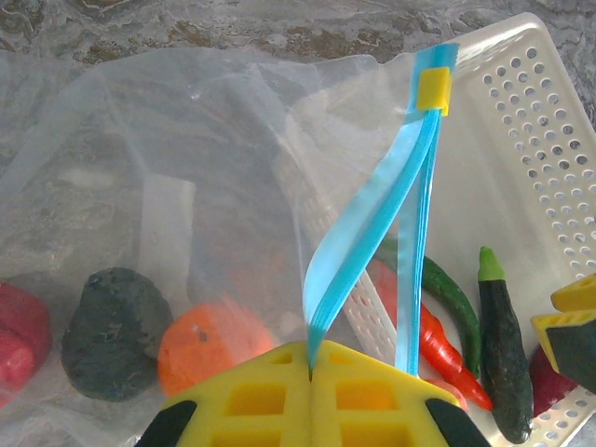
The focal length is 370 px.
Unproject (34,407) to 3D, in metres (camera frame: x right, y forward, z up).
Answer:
(-0.166, 0.224, -0.113)

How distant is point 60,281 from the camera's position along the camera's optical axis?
0.774ft

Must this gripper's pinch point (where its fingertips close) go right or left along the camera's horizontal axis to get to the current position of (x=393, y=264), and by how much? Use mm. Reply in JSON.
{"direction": "right", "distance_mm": 71}

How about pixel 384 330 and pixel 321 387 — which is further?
pixel 384 330

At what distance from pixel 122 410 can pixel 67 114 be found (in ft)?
0.668

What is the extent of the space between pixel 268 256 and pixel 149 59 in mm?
174

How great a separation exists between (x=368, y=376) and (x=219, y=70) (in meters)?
0.277

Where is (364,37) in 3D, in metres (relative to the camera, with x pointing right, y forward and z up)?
(0.058, 0.339, 0.174)

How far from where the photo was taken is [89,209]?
24.7 cm

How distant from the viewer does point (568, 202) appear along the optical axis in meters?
0.343

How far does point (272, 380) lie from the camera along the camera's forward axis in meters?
0.072

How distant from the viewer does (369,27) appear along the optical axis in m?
0.342

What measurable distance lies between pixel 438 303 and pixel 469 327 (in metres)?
0.033

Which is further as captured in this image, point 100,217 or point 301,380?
point 100,217

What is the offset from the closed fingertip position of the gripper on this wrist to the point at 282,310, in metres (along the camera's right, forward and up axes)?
(-0.017, 0.189, -0.032)

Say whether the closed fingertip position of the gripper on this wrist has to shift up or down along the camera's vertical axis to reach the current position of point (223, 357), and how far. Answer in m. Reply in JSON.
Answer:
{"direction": "down", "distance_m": 0.040}

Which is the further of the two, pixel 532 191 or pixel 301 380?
pixel 532 191

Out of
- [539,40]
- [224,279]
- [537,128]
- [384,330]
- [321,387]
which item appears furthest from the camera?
[537,128]

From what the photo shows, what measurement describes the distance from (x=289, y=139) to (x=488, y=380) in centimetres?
27.9

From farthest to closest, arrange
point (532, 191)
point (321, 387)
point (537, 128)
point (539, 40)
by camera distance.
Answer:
point (532, 191) > point (537, 128) > point (539, 40) > point (321, 387)

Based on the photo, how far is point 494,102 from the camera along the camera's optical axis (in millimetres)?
356

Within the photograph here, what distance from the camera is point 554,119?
1.049 ft

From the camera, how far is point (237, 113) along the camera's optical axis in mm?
290

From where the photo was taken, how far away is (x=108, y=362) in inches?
8.03

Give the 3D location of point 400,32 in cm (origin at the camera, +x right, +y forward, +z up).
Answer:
(9.6, 35.4, 18.7)

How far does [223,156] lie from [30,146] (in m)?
0.127

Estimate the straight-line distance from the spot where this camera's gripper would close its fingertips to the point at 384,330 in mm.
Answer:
154
